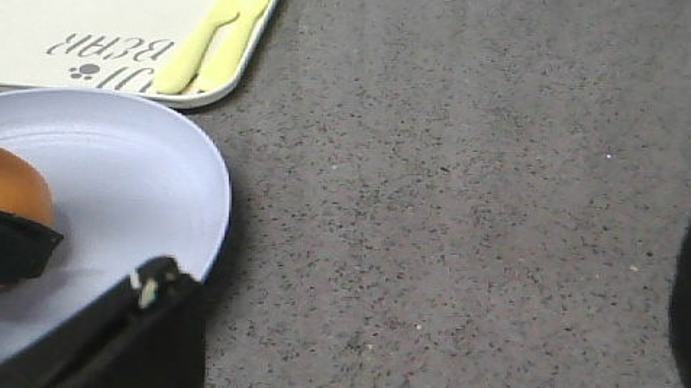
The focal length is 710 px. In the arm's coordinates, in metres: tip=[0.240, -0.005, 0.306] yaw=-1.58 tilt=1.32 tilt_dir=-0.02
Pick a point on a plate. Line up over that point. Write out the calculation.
Plate: at (119, 181)
Where the gripper would land: below the picture
Error right in the picture ≈ -0.171 m
Error up in the picture ≈ 0.233 m
Picture right, in the arm's axes = (cos(yaw), sin(yaw)) = (cos(-1.58), sin(-1.58)) = (-0.009, -1.000)
Picture up, in the arm's axes = (-sin(yaw), cos(yaw)) = (1.000, -0.009)
Move = error right * picture right + error up * picture up = -0.171 * (-0.009, -1.000) + 0.233 * (1.000, -0.009) = (0.235, 0.169) m
New position = tip + move = (0.240, -0.005) + (0.235, 0.169) = (0.475, 0.164) m
Length of the move = sqrt(0.235^2 + 0.169^2) = 0.289 m
Lined up before moving (within 0.02 m)? 0.289 >= 0.02, so no
